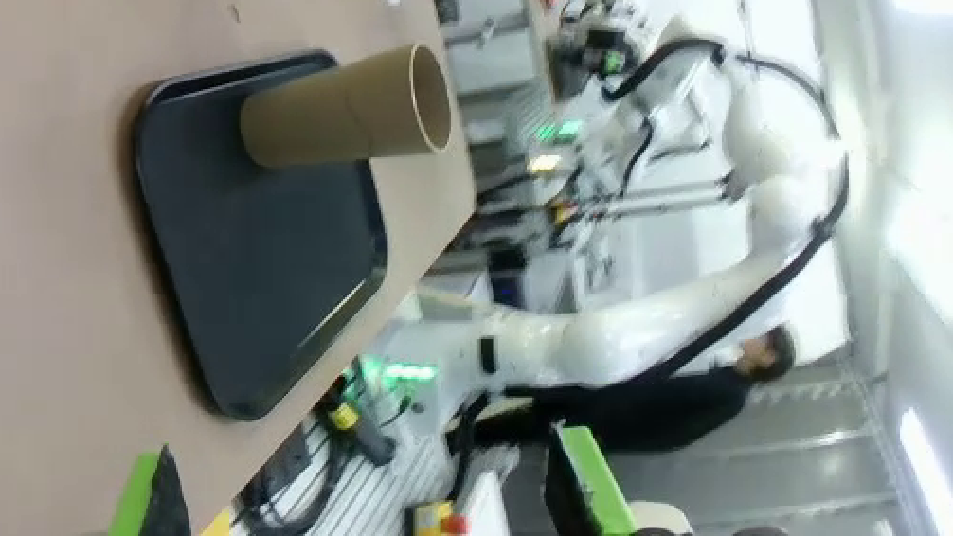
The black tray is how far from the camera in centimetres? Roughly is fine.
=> around 58cm
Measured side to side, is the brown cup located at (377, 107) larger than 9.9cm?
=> nope
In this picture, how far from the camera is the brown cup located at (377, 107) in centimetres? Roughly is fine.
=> around 49cm
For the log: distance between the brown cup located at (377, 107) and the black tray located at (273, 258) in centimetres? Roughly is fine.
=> around 17cm
